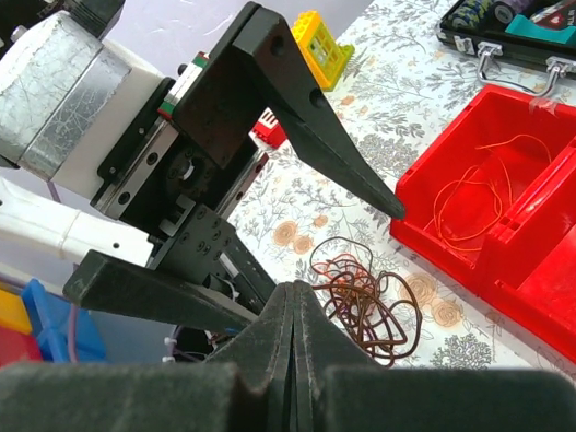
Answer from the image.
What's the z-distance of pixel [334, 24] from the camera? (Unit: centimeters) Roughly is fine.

Roughly 83cm

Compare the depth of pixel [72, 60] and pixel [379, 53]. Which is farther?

Pixel [379, 53]

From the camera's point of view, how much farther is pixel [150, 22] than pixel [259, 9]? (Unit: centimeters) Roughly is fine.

Roughly 50cm

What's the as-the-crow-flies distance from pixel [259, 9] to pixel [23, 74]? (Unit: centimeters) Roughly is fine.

Roughly 9cm

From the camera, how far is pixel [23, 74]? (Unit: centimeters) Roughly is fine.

Roughly 13cm

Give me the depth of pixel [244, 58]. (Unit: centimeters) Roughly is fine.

Roughly 18cm

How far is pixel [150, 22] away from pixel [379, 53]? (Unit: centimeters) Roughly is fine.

Roughly 36cm

